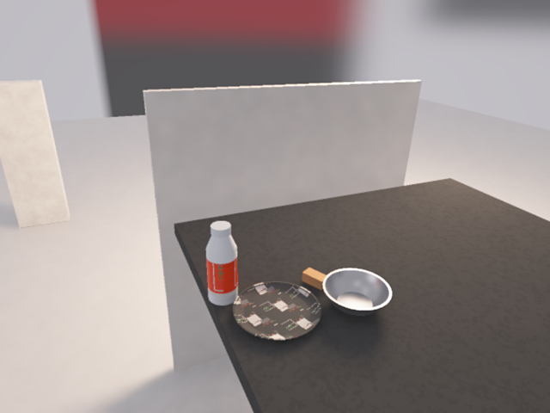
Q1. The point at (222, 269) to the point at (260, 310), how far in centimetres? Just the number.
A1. 8.9

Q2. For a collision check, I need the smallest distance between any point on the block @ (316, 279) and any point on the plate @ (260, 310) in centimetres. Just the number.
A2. 2.6

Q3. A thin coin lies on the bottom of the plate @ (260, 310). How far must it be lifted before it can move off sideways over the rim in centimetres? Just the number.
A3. 0.8

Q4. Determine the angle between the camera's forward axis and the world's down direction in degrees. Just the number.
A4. 65

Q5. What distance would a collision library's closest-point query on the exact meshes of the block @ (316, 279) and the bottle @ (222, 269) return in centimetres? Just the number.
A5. 11.7

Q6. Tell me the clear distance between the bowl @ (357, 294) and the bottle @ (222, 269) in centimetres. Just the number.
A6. 13.7

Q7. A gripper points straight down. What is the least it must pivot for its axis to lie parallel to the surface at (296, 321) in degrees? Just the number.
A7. 90

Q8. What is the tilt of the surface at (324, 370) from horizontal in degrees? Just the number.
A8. 0

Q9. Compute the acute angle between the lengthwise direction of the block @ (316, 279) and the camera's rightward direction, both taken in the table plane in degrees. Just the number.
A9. 40

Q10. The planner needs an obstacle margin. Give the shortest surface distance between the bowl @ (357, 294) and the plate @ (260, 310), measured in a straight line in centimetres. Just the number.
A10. 1.6

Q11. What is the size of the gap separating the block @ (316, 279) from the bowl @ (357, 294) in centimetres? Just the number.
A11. 1.3

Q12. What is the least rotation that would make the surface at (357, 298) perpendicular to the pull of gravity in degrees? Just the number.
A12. 0

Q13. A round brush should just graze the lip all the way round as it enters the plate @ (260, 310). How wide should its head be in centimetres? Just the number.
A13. 13.2

